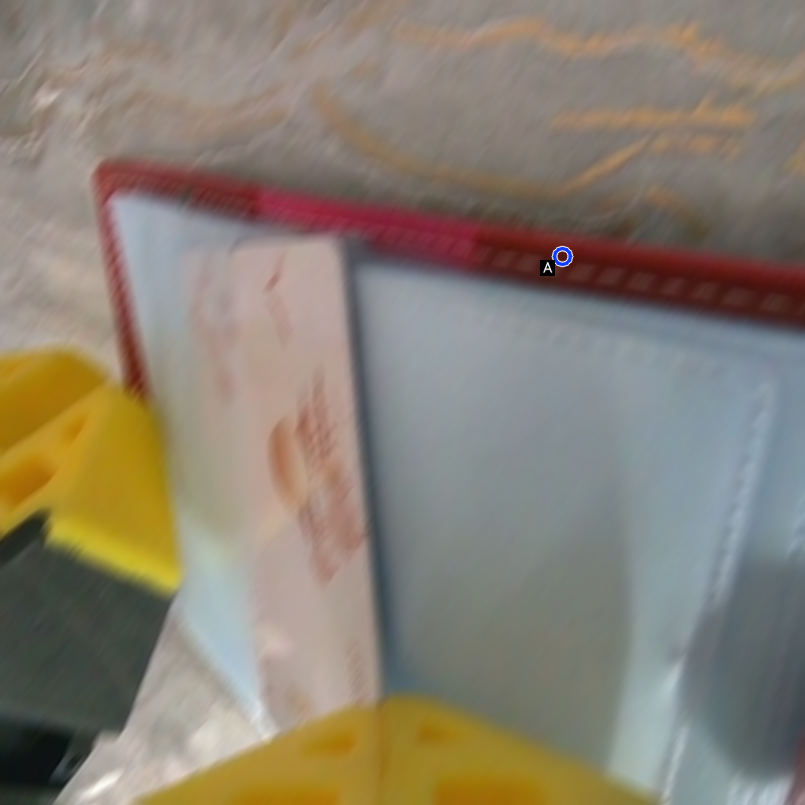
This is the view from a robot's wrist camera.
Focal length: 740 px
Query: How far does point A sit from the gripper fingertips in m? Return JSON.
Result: {"estimate_m": 0.063}
